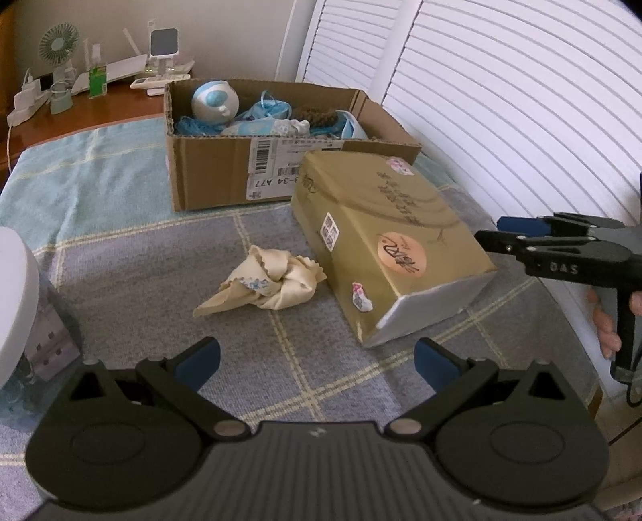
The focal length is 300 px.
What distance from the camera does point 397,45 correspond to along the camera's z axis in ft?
1.33

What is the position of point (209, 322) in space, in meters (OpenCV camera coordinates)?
(-0.066, 0.033, 0.171)

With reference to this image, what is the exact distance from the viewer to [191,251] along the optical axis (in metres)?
0.20

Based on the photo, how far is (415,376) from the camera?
0.584 feet

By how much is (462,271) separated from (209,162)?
0.596 ft

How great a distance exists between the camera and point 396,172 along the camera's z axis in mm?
218

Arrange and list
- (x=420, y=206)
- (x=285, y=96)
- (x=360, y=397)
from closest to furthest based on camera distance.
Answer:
1. (x=360, y=397)
2. (x=420, y=206)
3. (x=285, y=96)

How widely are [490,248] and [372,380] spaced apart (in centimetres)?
14.1

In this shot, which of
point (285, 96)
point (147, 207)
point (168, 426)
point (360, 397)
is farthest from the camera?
point (285, 96)

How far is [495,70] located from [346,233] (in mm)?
349

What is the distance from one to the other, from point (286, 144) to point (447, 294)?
150mm

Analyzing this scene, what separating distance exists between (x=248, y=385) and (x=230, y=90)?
25.0 centimetres

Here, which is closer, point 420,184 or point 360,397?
point 360,397

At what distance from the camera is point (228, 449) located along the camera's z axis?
5.1 cm

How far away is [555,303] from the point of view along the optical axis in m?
0.27

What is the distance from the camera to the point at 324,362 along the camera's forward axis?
173mm

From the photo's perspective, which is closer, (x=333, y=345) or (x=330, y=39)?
(x=333, y=345)

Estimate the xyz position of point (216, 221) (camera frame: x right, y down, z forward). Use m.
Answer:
(-0.079, -0.038, 0.223)

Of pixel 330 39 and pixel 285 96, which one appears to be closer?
pixel 285 96

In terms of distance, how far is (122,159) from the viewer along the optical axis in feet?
0.81

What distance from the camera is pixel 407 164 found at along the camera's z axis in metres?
0.24

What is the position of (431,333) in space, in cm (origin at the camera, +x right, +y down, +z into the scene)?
(8.2, 4.7, 20.3)

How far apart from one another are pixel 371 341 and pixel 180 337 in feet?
0.38
